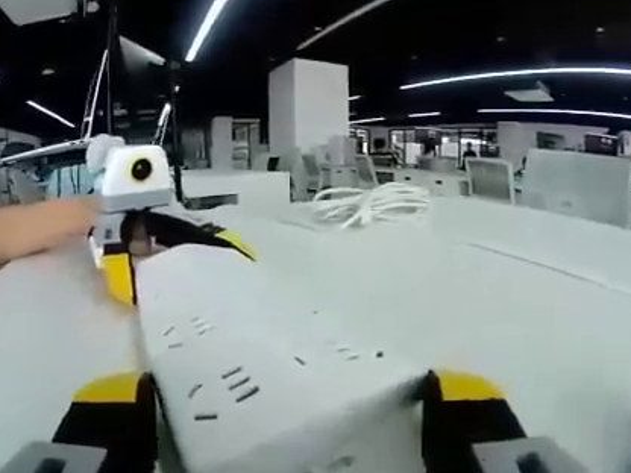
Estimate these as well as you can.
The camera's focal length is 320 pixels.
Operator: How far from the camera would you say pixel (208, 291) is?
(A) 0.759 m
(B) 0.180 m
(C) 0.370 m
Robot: B
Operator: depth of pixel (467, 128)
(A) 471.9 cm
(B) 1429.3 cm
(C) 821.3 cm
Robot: A
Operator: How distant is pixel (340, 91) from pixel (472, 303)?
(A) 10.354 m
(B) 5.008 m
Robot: B
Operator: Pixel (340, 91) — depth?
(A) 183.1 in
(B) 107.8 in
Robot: A
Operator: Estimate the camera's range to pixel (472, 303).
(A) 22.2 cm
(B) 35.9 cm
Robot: A
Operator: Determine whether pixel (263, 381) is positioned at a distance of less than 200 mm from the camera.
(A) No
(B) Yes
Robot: B
